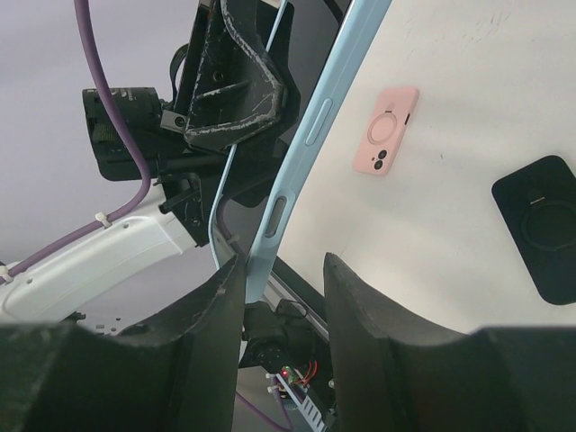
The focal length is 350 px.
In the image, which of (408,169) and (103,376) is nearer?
(103,376)

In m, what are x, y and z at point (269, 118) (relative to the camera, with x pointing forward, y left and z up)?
(0.142, 0.008, 0.041)

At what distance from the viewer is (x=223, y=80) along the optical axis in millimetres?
188

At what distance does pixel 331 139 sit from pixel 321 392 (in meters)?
0.443

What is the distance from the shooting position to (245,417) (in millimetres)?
631

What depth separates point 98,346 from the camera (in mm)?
39

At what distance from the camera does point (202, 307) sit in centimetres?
9.0

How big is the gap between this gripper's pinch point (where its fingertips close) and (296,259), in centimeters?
50.9

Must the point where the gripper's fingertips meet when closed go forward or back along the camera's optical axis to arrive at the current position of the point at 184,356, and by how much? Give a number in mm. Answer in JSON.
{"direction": "back", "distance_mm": 90}

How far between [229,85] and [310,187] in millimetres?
512

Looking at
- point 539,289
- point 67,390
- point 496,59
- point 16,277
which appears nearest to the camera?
point 67,390

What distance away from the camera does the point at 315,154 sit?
0.422 ft

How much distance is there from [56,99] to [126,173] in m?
0.364

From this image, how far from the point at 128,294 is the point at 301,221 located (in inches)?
15.00

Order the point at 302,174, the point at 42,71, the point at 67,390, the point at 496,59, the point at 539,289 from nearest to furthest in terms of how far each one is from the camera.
the point at 67,390, the point at 302,174, the point at 539,289, the point at 496,59, the point at 42,71

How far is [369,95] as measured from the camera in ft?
2.063

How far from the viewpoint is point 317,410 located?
515 millimetres

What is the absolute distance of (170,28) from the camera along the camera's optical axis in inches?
22.95

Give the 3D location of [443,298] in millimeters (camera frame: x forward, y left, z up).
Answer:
(427, -188, -95)

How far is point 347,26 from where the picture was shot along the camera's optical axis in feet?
0.355

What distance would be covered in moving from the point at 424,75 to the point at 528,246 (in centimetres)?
31.6

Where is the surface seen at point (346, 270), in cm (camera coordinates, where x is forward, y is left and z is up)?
(12.3, -2.0, -1.7)

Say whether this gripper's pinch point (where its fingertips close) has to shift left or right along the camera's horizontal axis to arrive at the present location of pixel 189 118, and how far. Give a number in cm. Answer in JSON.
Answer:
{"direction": "left", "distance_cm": 5.4}

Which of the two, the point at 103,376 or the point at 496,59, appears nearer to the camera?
the point at 103,376

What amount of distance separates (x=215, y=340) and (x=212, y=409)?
0.61 inches

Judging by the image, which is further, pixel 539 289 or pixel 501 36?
pixel 501 36

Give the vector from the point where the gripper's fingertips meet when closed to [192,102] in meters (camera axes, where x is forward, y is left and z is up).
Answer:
(0.046, 0.053, 0.084)
